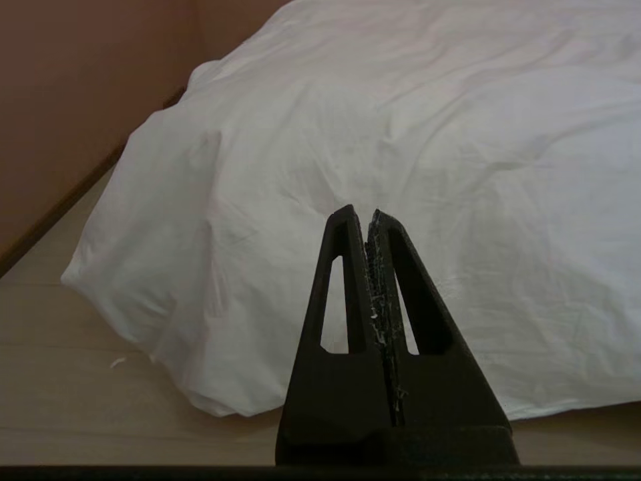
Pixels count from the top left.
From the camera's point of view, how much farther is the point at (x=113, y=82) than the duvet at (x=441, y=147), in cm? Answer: approximately 116.9 cm
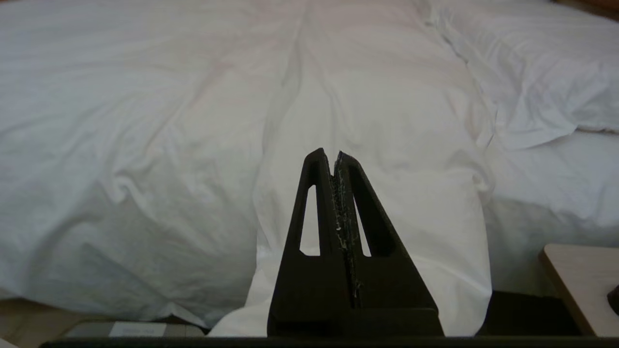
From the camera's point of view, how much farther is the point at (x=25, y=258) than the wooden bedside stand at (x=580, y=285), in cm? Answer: approximately 10.7 cm
